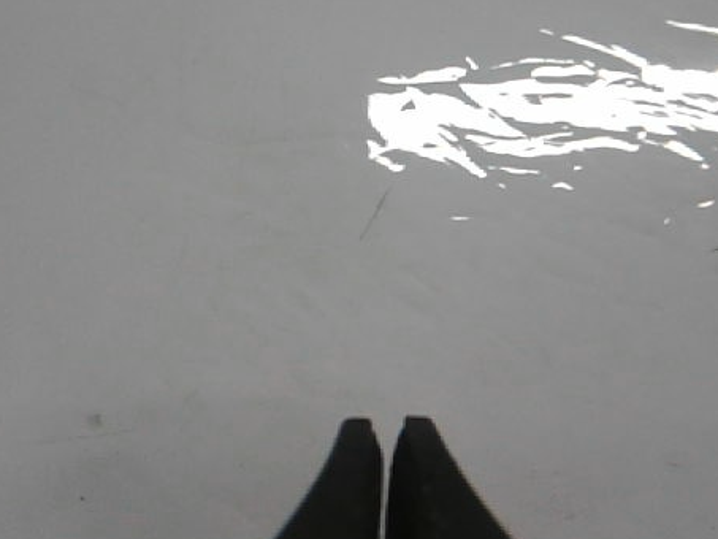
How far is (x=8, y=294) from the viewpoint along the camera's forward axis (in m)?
0.196

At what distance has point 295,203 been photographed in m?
0.206

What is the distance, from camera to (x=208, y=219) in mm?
204

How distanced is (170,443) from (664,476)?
0.112 m

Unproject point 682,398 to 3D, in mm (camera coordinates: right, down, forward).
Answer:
(78, 31, 187)

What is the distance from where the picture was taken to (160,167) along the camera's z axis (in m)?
0.209

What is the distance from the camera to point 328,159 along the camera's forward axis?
0.211 meters

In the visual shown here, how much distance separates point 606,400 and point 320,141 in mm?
99

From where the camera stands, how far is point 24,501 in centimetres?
17.6

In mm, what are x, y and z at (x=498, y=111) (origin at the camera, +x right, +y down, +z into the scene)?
(39, -44, 217)

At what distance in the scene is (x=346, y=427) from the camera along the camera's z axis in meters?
0.108

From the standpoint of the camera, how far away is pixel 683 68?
0.223 metres

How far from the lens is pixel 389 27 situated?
22.6 centimetres

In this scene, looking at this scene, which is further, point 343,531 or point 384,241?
point 384,241

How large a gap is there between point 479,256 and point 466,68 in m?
0.057

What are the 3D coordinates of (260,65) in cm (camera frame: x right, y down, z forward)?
(-2.8, -5.7, 22.0)

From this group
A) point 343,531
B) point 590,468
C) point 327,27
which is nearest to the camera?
point 343,531

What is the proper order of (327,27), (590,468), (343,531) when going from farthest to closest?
(327,27), (590,468), (343,531)

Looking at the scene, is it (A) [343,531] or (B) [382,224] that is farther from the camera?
(B) [382,224]

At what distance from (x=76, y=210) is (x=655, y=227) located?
0.152 metres

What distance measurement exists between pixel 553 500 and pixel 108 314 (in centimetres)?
11.4

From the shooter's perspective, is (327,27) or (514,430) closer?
(514,430)
